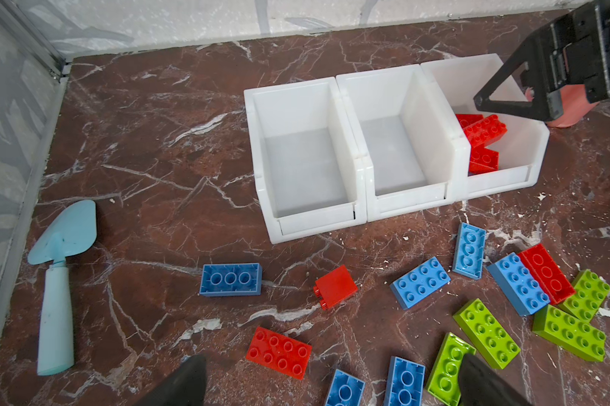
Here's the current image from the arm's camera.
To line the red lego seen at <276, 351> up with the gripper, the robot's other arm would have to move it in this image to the right.
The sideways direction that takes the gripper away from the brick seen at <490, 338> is left.
